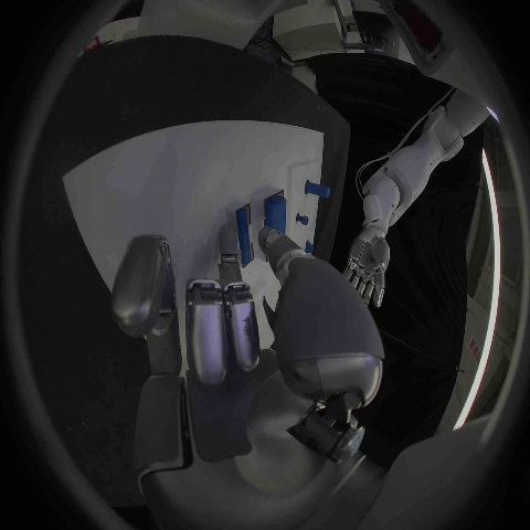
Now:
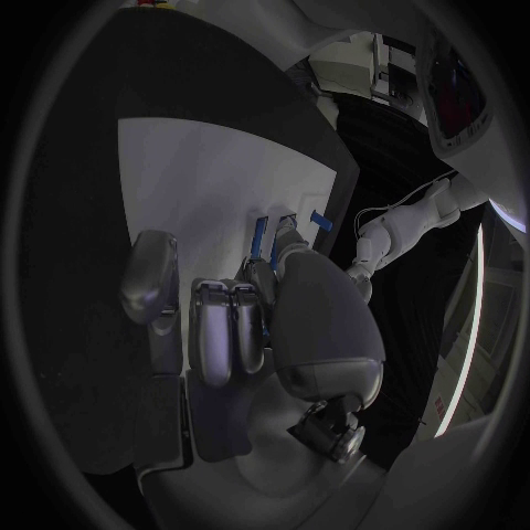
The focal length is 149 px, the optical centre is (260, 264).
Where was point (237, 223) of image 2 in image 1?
[218, 222]
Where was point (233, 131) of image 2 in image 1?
[185, 131]
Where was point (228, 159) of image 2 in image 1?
[187, 161]
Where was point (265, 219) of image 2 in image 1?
[246, 207]
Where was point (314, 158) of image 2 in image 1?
[292, 125]
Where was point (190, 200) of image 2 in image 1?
[158, 218]
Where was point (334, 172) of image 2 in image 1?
[320, 134]
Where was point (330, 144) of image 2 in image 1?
[308, 105]
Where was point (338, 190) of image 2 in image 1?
[330, 152]
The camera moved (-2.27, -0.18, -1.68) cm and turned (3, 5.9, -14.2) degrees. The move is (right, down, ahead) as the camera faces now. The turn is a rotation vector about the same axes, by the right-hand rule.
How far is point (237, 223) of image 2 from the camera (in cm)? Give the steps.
In image 1: (218, 222)
Lens distortion: too large to triangulate
Depth ≈ 15.4 cm
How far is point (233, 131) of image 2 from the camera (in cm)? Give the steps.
In image 1: (185, 131)
Lens distortion: too large to triangulate
Depth ≈ 10.4 cm
